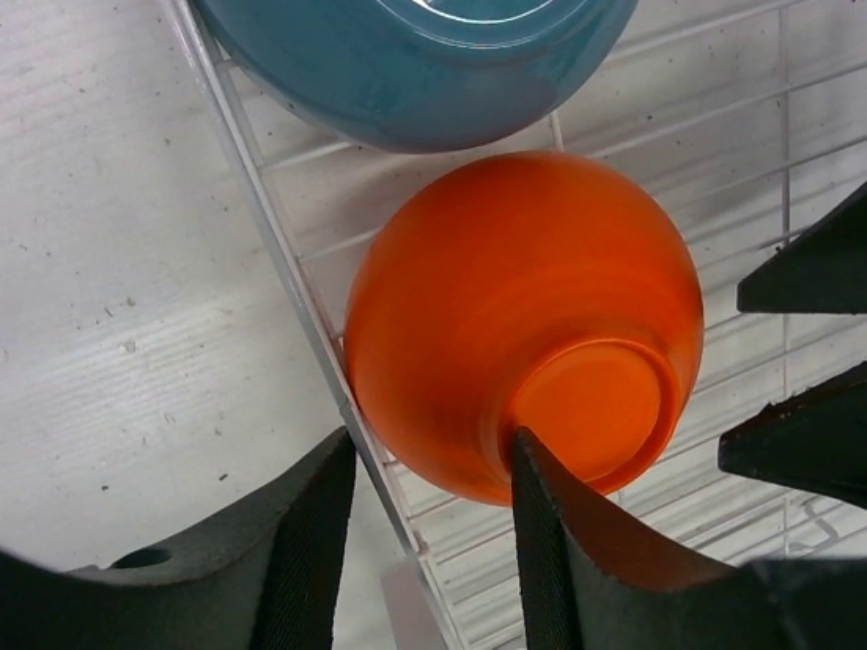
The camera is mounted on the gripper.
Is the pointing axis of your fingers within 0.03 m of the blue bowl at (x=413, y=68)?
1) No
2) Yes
1) No

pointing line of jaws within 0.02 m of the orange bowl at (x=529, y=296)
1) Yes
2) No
2) No

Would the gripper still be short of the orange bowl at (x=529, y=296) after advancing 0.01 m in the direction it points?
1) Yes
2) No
1) Yes

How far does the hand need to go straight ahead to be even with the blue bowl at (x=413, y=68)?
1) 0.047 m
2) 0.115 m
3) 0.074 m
1) 0.047 m

